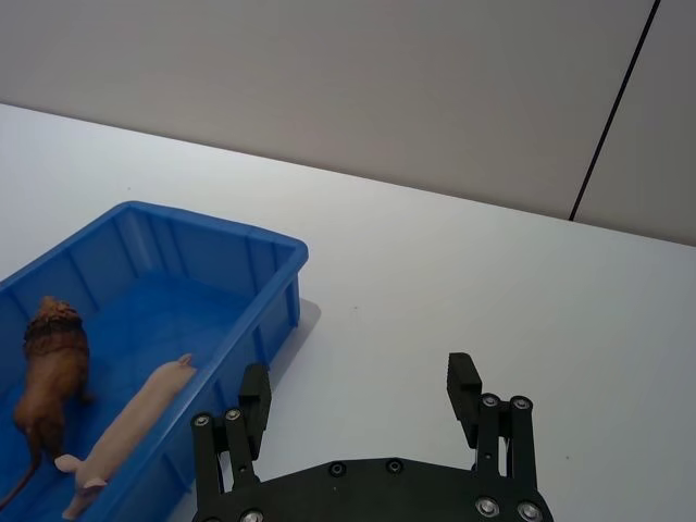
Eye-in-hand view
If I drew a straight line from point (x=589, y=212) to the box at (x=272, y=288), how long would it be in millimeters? 362 mm
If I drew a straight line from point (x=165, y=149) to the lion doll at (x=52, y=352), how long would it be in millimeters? 414 mm
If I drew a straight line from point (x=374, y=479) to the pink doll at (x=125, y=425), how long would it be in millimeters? 184 mm
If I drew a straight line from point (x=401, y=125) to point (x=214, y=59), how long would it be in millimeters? 255 mm
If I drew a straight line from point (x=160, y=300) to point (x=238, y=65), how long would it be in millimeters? 322 mm
